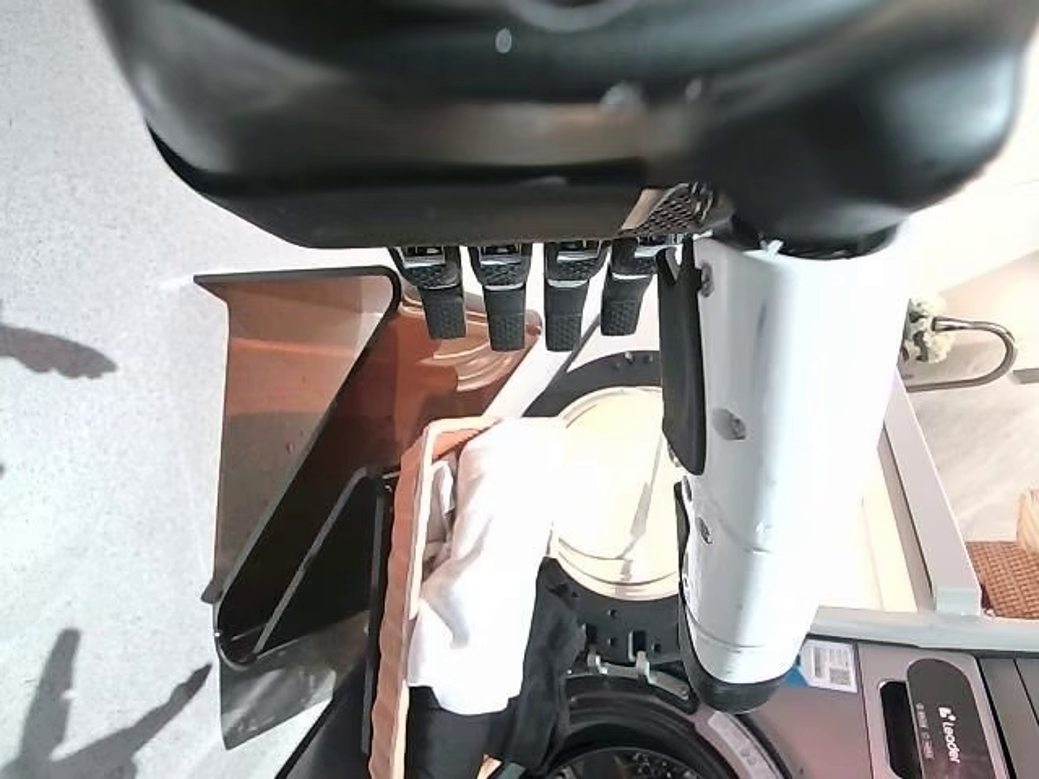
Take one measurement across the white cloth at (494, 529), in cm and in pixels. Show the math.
Physical span ≈ 25.5 cm
Edges: (454, 711), (519, 421)
Apparent span = √((519 - 454)² + (711 - 421)²) = 297 px
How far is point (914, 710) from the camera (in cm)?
47.2
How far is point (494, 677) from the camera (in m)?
0.39
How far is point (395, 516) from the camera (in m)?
0.47
